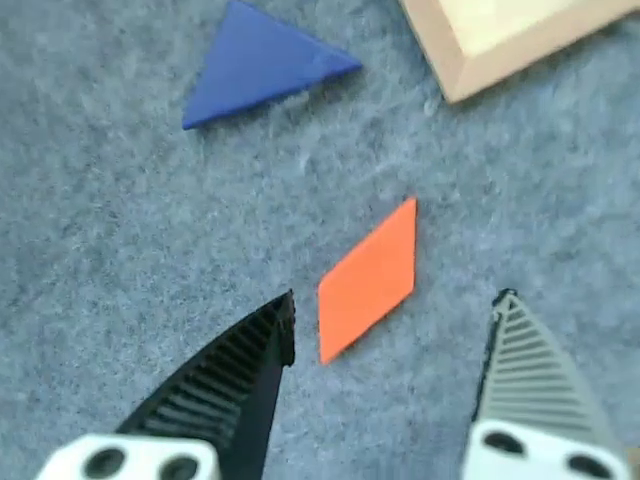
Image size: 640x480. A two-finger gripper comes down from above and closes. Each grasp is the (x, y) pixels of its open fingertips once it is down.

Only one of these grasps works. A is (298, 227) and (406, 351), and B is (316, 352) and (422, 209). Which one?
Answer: A

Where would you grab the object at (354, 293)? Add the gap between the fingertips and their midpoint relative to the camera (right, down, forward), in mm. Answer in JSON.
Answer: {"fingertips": [[319, 238], [410, 322]], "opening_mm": 48, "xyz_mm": [18, 15, 172]}

